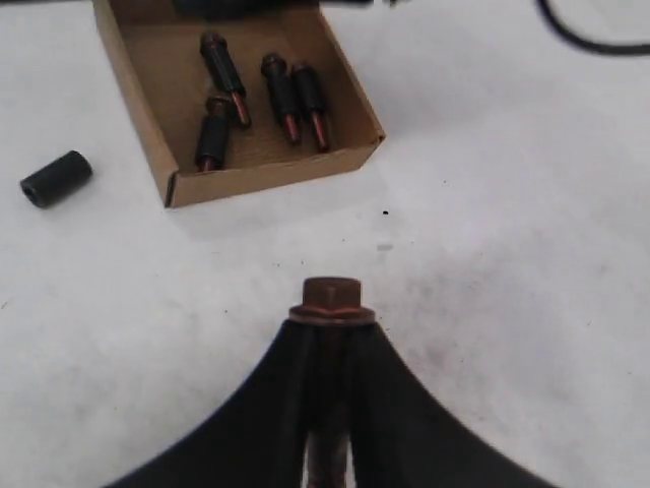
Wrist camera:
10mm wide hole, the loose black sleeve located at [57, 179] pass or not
No.
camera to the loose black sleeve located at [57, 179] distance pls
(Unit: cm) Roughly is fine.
About 30cm from the camera.
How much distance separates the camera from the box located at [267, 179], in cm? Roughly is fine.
It's 35cm away.
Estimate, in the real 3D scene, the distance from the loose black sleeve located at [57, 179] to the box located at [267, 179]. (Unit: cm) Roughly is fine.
Looks like 13cm.
